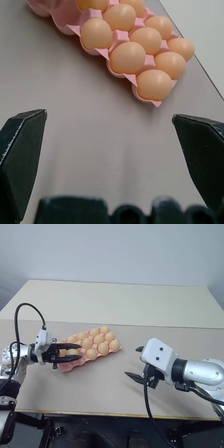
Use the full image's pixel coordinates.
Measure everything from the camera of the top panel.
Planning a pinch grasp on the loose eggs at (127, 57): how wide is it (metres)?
0.043 metres
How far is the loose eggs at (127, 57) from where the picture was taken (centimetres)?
23.9 centimetres
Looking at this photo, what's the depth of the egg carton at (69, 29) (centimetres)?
24.5 centimetres
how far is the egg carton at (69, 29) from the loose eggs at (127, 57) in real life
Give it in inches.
3.1 inches
